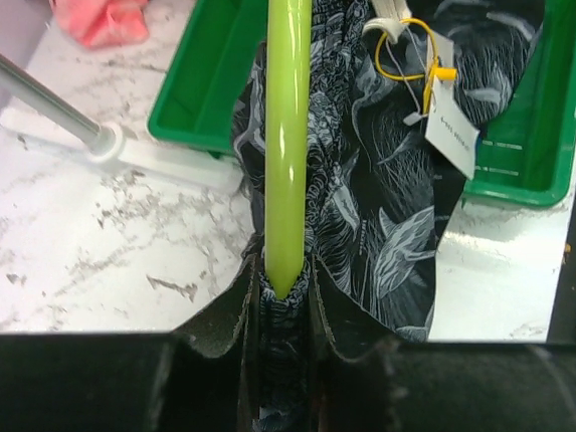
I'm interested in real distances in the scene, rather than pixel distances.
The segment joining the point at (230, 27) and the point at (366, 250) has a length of 14 inches.
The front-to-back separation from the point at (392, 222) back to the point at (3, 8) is 12 inches.
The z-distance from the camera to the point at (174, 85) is 16 inches.
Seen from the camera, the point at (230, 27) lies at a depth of 19 inches.
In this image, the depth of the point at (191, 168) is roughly 16 inches.
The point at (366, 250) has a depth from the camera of 9 inches.
